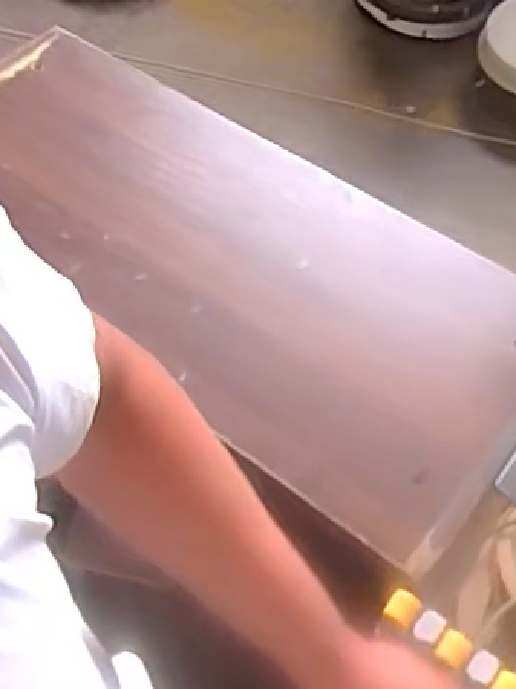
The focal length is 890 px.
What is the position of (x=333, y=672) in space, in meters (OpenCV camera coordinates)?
(0.047, 0.205, 0.566)

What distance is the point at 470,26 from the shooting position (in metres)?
2.634

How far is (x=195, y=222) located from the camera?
1.005 m

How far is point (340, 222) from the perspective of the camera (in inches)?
39.30

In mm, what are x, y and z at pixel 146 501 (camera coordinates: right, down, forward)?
(-68, 96, 550)

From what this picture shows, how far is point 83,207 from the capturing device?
1009 millimetres

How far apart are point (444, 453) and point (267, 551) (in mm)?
323

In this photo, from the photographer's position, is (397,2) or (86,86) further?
(397,2)

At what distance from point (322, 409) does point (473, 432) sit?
0.145 meters

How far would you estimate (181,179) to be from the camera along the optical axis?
41.18 inches

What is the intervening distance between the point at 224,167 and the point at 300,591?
611mm

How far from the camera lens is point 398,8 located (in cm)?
264.7

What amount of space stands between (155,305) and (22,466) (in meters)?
0.595

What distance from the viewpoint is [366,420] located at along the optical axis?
0.855 m

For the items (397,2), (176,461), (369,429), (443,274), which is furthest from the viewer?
(397,2)

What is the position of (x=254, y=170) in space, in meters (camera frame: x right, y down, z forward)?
(-0.004, -0.206, 1.040)

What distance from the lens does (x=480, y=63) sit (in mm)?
2450

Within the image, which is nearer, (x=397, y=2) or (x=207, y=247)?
(x=207, y=247)

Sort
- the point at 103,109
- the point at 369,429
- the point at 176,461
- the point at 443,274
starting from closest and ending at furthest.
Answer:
the point at 176,461 → the point at 369,429 → the point at 443,274 → the point at 103,109

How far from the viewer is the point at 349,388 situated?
87.8 centimetres

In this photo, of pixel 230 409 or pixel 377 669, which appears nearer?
pixel 377 669

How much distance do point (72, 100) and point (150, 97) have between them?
97 millimetres

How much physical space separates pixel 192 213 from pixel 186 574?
1.759ft
